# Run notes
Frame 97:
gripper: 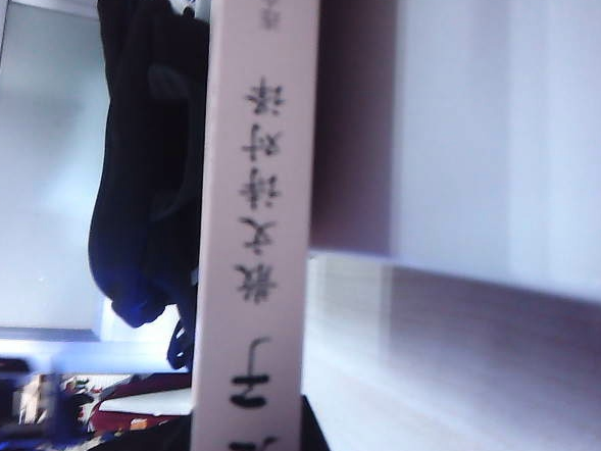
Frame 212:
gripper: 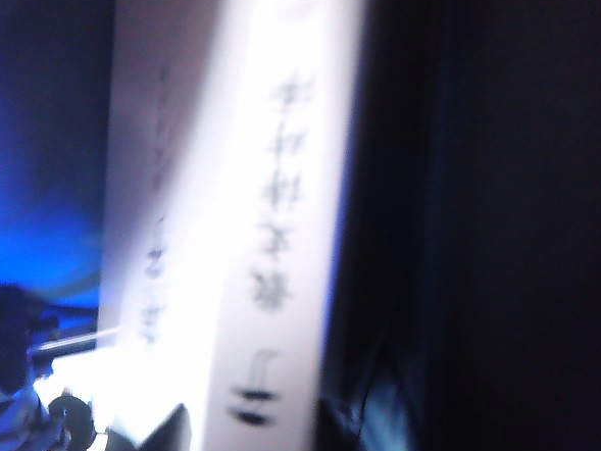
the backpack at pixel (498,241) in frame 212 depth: 112 mm
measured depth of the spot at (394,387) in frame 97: 195 mm
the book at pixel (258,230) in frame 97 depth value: 71 mm
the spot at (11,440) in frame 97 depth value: 435 mm
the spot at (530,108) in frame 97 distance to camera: 62 mm
